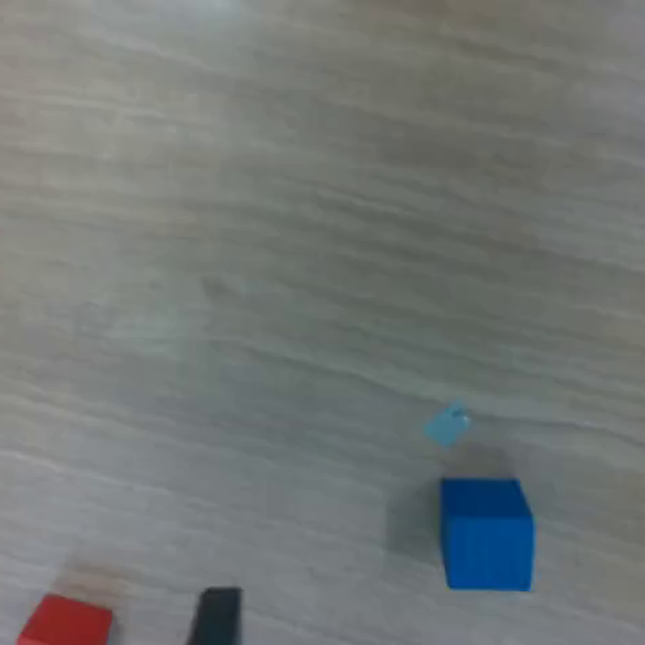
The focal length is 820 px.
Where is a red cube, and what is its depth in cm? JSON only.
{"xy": [61, 621], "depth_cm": 28.8}
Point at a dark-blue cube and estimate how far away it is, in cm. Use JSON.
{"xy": [485, 523], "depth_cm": 24.9}
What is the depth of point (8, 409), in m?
0.28
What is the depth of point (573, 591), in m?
0.28
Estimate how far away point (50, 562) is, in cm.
29.5
